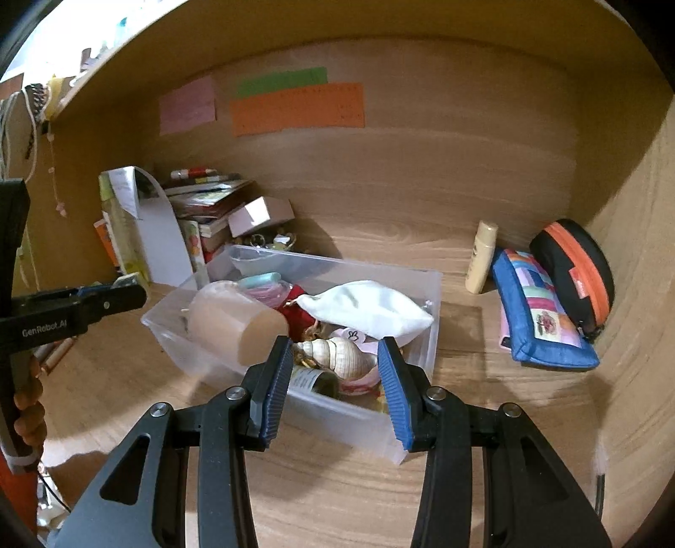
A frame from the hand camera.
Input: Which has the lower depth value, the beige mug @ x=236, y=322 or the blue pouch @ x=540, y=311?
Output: beige mug
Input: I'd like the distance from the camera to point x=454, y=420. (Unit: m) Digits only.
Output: 0.061
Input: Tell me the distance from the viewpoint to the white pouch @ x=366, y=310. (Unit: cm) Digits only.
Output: 20.0
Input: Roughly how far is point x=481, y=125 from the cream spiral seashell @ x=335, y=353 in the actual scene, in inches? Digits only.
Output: 12.6
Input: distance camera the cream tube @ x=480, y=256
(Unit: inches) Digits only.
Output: 11.7
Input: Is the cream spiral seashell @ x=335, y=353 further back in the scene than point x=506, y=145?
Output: no
